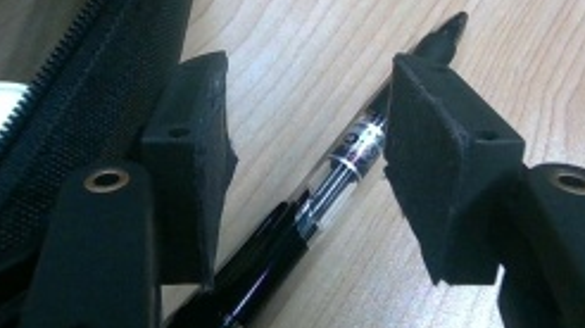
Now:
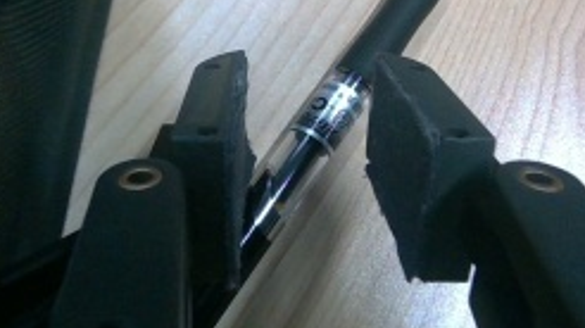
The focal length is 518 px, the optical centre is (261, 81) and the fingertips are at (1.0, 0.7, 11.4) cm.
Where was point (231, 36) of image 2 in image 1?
[278, 79]
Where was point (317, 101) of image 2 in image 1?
[349, 136]
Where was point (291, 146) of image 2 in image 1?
[326, 172]
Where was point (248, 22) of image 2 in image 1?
[292, 68]
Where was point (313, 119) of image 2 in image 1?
[346, 151]
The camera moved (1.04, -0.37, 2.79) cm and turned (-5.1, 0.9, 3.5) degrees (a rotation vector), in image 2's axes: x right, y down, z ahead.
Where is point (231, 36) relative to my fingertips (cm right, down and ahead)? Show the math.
In image 1: (278, 79)
Lens distortion: small
With the camera's turn undone = (278, 79) rotated by (5.1, -0.9, -3.5) degrees = (268, 32)
Disparity in x = 268 − 231 = 37 px
Pixels from centre = 268 − 261 = 7 px
Depth = (focal length × move right − pixels from centre × move ahead) ÷ disparity = (518 × 1.04 − 7 × 2.79) ÷ 37 = (538.72 − 19.53) ÷ 37 = 519.19 ÷ 37 = 14.0 cm
Right of the camera = (x − centre x) × depth ÷ focal length = (231 − 261) × 14.0 ÷ 518 = -0.8 cm
Down from the camera = (y − centre y) × depth ÷ focal length = (36 − 81) × 14.0 ÷ 518 = -1.2 cm
Offset = (right, down, depth) − fingertips = (-0.8, -1.2, 14.0) − (1.0, 0.7, 11.4) = (-1.8, -1.9, 2.6) cm
Between the fingers? no
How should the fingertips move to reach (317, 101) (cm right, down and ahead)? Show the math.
In image 1: (349, 136)
Lens distortion: small
With the camera's turn undone = (349, 136) rotated by (5.1, -0.9, -3.5) degrees = (342, 84)
Disparity in x = 342 − 317 = 25 px
Pixels from centre = 342 − 261 = 81 px
Depth = (focal length × move right − pixels from centre × move ahead) ÷ disparity = (518 × 1.04 − 81 × 2.79) ÷ 25 = (538.72 − 225.99) ÷ 25 = 312.73 ÷ 25 = 12.5 cm
Right of the camera = (x − centre x) × depth ÷ focal length = (317 − 261) × 12.5 ÷ 518 = 1.4 cm
Down from the camera = (y − centre y) × depth ÷ focal length = (101 − 81) × 12.5 ÷ 518 = 0.5 cm
Offset = (right, down, depth) − fingertips = (1.4, 0.5, 12.5) − (1.0, 0.7, 11.4) = (0.4, -0.2, 1.1) cm
Between the fingers? maybe
